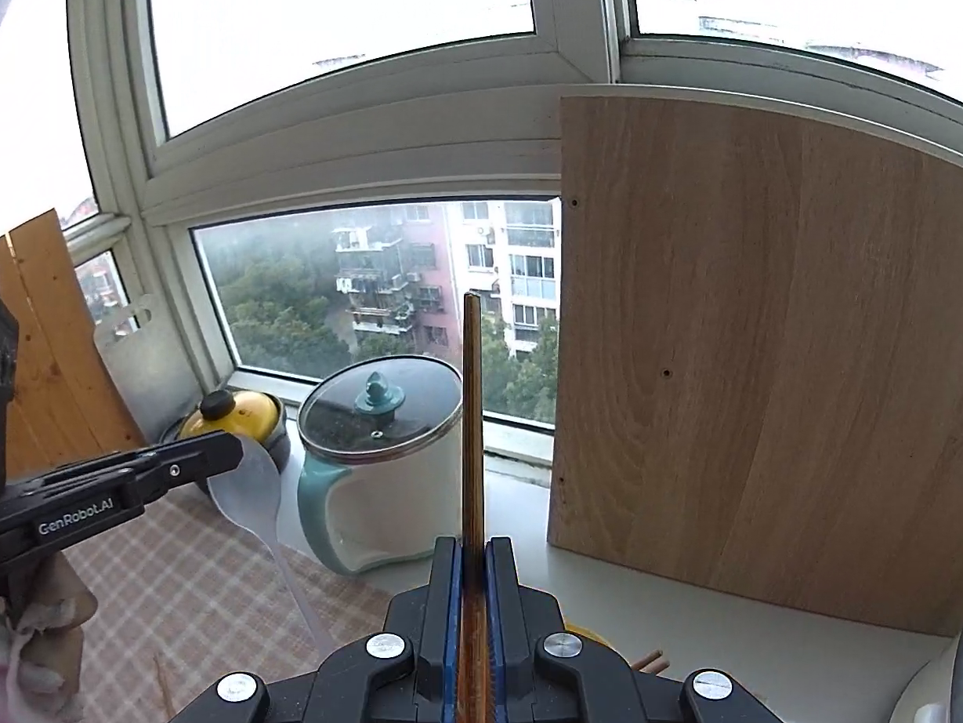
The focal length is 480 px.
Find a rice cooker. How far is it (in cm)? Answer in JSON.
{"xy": [379, 426], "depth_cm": 42.4}
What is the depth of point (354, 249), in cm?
56.9
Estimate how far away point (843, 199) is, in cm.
22.1
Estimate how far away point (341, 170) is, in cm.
42.3
